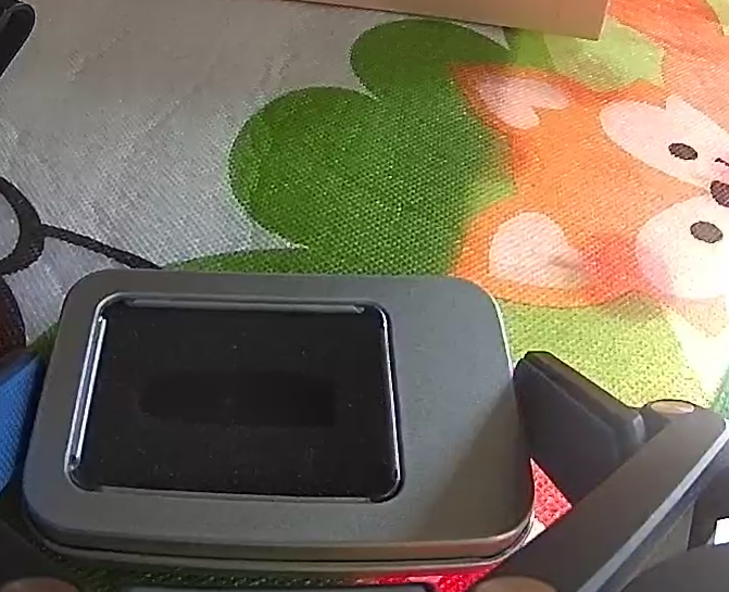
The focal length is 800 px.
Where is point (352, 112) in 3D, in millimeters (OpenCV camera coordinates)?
(-3, -52, 229)

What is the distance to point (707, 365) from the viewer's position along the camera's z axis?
0.582 ft

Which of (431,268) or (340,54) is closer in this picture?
(431,268)

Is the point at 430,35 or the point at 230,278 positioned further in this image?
the point at 430,35

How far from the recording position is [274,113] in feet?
0.737

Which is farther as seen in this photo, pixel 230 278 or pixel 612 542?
pixel 230 278

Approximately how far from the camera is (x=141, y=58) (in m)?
0.239

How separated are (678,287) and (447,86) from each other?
3.74 inches

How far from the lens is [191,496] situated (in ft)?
0.363

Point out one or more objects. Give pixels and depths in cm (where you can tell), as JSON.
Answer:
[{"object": "window lid", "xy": [267, 414]}, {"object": "cartoon play mat", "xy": [485, 110], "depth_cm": 23.5}]

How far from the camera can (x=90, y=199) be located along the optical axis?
19.5 centimetres

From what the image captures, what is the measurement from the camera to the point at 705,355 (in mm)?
179

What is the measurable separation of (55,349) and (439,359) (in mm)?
61

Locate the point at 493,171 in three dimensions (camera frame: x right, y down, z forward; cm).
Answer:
(3.5, -3.3, 21.8)

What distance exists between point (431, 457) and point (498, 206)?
4.11 inches

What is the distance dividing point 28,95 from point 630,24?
0.212m

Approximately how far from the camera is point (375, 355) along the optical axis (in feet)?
0.422

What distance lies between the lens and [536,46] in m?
0.262
